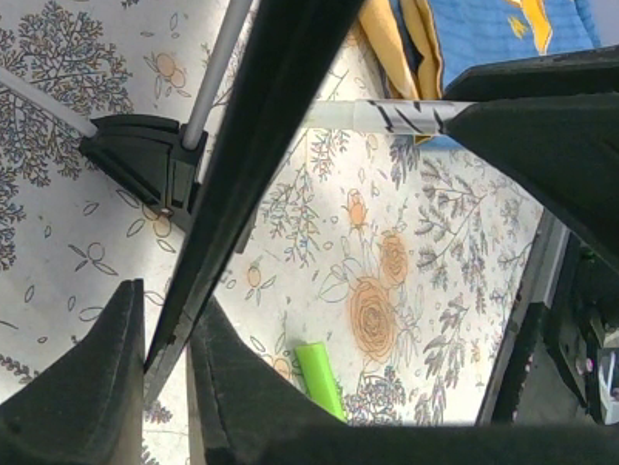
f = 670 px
From the camera's viewpoint, the closer of the spot at (128, 302) and the spot at (71, 99) is the spot at (128, 302).
Looking through the camera, the spot at (567, 354) is about 514 millimeters away.
Measured from the camera, the spot at (98, 28) is 235 millimeters away.
Between the spot at (128, 302) and the spot at (567, 354), the distance is 450 millimeters.
The distance of the spot at (108, 369) from the spot at (361, 442) is about 62 millimeters.
How much farther the spot at (108, 369) is than the spot at (361, 442) from the camera: 54 millimeters.
From the viewpoint of this photo, the spot at (392, 105) is 202 millimeters away.
The Euclidean distance from the spot at (98, 28) to the spot at (392, 105) measures 114 millimeters.
